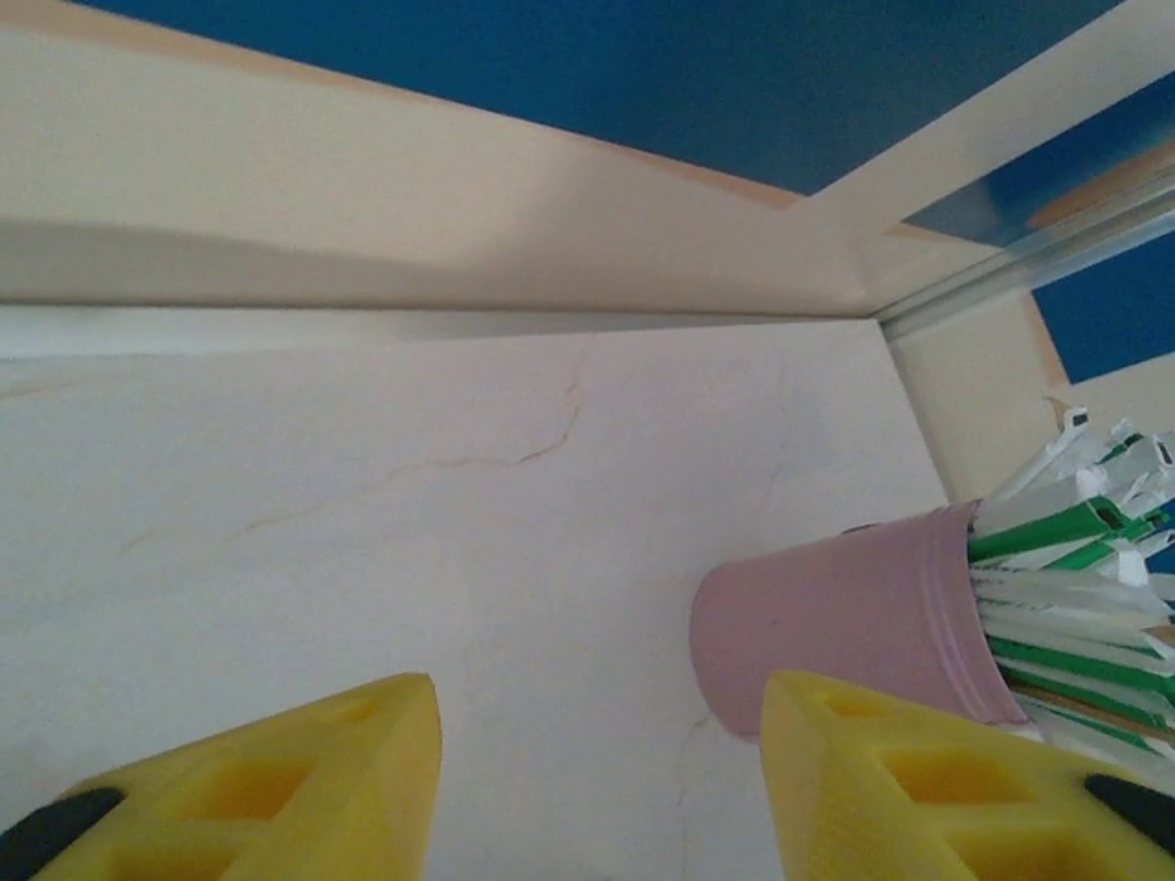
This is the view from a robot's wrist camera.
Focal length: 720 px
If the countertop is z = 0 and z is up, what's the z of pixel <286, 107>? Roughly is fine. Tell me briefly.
Pixel <286, 107> is 4 inches above the countertop.

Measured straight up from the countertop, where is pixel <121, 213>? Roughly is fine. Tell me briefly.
Relative to the countertop, the height of pixel <121, 213> is 2 inches.

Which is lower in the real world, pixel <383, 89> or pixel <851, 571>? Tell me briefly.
The one that's lower is pixel <851, 571>.

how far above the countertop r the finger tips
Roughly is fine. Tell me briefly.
The tool tip's height over the countertop is 8 inches.

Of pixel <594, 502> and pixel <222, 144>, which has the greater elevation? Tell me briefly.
Of pixel <594, 502> and pixel <222, 144>, pixel <222, 144> is higher.

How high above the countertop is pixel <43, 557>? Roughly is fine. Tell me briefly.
Relative to the countertop, the height of pixel <43, 557> is 0 inches.

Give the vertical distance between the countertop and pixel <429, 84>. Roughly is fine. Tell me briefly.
Relative to the countertop, the height of pixel <429, 84> is 5 inches.

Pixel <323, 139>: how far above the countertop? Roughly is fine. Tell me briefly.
Measured up from the countertop, pixel <323, 139> is at 4 inches.

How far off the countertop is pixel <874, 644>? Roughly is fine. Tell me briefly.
Measured up from the countertop, pixel <874, 644> is at 4 inches.

